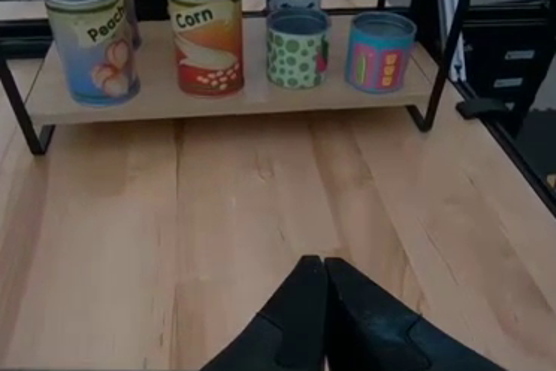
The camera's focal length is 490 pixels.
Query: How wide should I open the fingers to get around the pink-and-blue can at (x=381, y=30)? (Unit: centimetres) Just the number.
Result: 5.9
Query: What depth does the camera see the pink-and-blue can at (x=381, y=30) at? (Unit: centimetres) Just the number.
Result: 48.4
